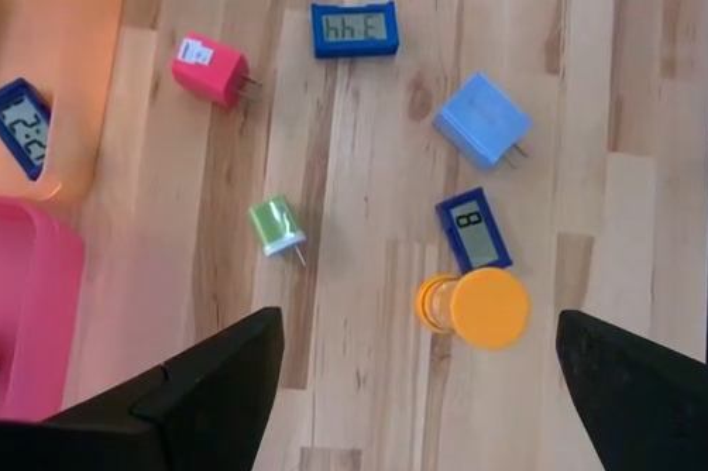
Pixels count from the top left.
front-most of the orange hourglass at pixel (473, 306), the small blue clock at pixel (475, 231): orange hourglass
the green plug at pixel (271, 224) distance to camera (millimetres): 302
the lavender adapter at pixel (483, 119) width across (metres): 0.06
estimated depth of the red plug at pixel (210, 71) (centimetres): 30
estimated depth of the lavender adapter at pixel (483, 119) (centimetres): 33
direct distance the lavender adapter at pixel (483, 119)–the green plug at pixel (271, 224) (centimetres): 17
